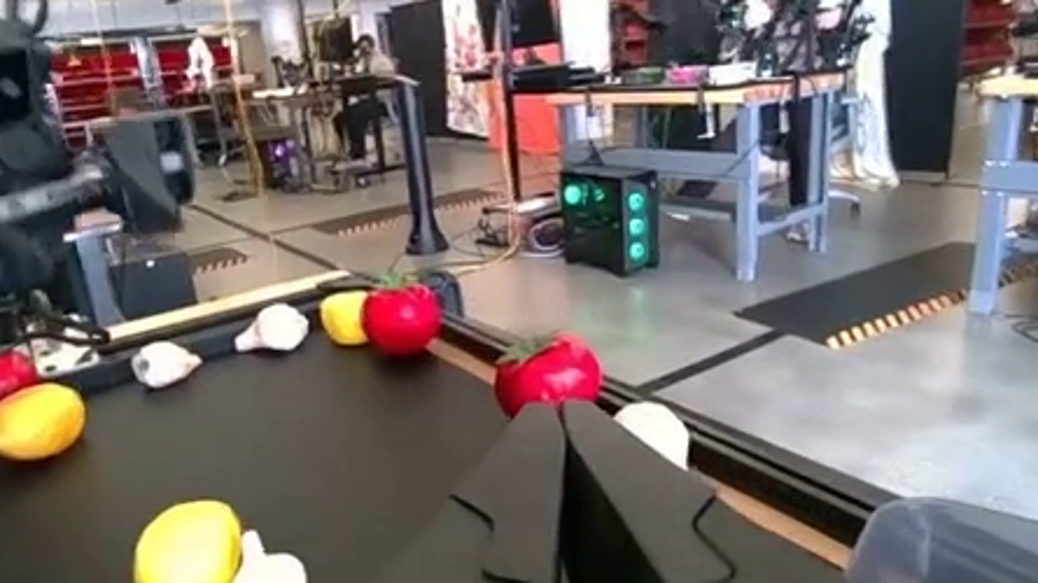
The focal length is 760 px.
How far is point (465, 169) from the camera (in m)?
5.38
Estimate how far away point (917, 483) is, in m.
1.81
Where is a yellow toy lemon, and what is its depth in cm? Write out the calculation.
Pixel: (185, 560)
Opposite edges: (136, 549), (241, 549)
Span in pixels = 241 − 136 = 105 px
Physical span ≈ 5.0 cm
Distance from the camera = focal length × physical span / span in pixels = 760 × 5.0 / 105 = 36.2 cm
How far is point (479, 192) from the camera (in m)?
5.00
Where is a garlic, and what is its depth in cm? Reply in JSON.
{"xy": [278, 329], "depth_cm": 71.0}
